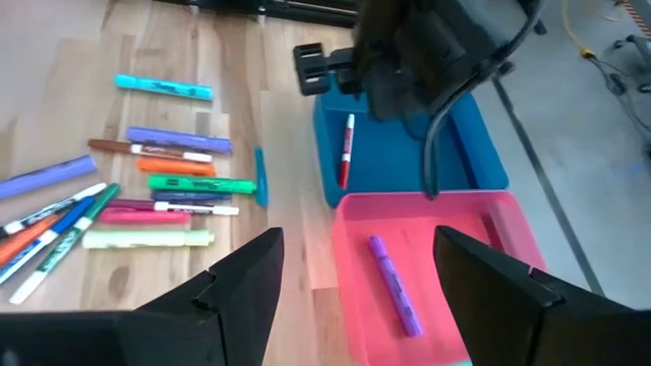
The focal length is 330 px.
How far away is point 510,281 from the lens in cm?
6.8

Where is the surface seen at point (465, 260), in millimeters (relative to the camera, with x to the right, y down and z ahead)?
(34, 20, 84)

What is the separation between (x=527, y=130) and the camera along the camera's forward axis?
2.06 meters

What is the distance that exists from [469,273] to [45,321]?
0.268ft

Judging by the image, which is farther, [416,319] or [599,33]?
[599,33]

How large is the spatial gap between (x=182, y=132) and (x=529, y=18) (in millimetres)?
390

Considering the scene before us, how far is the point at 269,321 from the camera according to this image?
0.09 metres

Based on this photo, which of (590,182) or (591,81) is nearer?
(590,182)

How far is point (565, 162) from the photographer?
2013mm

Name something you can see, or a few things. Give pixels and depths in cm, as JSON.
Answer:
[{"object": "purple marker", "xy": [393, 287], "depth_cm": 39.1}]

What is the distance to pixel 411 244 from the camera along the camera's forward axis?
1.444ft

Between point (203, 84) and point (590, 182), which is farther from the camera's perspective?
point (590, 182)

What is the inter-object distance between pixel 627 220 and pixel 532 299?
2.51m

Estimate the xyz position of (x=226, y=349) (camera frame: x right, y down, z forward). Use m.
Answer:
(-0.020, 0.032, 0.062)

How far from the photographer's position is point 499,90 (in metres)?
2.19

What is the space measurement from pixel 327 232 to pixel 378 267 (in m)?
0.08

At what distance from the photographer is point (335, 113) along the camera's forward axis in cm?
51.1

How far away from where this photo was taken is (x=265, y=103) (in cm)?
48.7
